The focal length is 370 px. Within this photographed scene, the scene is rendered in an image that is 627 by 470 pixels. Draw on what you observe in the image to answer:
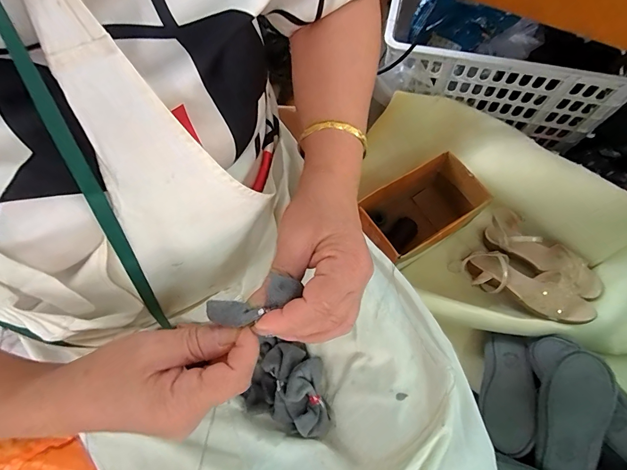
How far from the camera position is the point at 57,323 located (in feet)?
0.705

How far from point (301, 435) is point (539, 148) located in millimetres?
704

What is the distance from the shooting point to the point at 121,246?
0.759ft

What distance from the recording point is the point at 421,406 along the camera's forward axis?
327 millimetres

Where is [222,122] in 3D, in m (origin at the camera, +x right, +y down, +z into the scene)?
(-0.053, -0.066, 0.218)

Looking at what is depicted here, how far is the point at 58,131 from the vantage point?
17.1 cm

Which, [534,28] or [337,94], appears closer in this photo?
[337,94]

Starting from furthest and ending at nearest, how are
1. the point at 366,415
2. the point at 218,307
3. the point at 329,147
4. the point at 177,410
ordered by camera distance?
1. the point at 366,415
2. the point at 329,147
3. the point at 218,307
4. the point at 177,410

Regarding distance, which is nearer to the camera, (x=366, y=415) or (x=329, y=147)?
(x=329, y=147)

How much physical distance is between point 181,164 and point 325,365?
249 millimetres

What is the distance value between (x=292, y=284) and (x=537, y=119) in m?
0.796

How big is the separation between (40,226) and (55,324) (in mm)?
57

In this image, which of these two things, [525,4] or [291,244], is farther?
[525,4]

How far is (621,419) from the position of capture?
57.4 centimetres

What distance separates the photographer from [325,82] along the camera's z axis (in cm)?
29.9

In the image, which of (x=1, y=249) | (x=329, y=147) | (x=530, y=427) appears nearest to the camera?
(x=1, y=249)

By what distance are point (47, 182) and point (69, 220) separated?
27 mm

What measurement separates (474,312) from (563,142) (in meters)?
0.468

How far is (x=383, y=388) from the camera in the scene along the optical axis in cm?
32.8

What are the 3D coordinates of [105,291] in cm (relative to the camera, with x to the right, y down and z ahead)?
(-14.9, 4.1, 26.9)

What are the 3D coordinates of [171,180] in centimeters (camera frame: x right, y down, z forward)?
(-7.8, -3.0, 20.5)

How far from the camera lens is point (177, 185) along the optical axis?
20.9cm

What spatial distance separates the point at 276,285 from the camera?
0.249 metres
